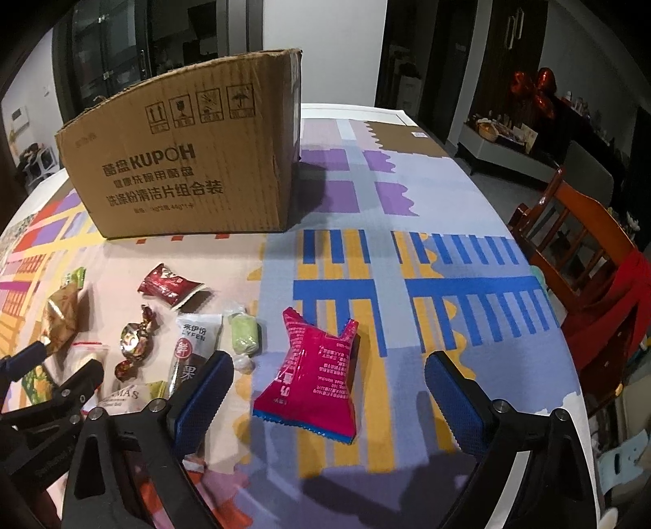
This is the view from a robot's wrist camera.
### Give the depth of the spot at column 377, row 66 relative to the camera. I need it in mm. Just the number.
930

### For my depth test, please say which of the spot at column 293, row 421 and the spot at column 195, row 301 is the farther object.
spot at column 195, row 301

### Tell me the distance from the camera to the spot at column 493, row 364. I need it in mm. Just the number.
152

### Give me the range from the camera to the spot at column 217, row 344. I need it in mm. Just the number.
156

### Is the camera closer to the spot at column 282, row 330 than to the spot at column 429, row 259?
Yes

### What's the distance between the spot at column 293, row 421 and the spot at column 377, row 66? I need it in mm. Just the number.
1458

